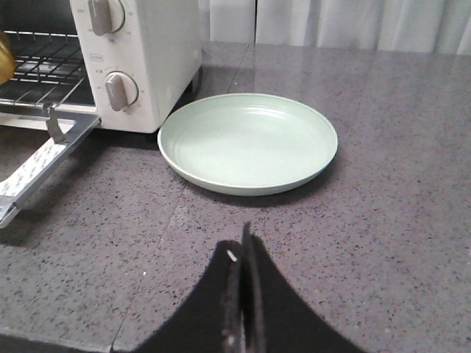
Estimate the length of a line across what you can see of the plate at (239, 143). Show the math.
Physical size ≈ 18.7 cm
Opposite edges: (158, 144), (337, 144)
Size in the image = 337 - 158 = 179 px
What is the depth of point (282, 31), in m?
0.72
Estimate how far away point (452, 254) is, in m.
0.30
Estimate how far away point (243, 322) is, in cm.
10.5
